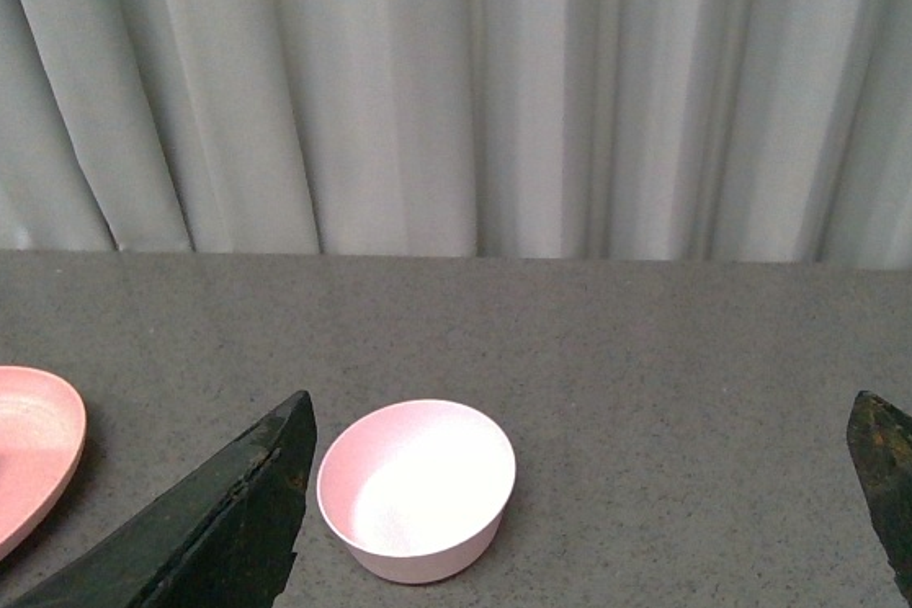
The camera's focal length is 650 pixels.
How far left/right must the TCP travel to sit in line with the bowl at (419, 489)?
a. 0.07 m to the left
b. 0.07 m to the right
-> a.
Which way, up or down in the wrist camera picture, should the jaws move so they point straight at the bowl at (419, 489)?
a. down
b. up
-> a.
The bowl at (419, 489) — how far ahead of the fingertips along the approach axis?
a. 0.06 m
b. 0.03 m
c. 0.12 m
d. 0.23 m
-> d.
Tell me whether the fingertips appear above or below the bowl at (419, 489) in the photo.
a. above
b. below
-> a.
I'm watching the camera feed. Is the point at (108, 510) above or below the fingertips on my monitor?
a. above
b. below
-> b.
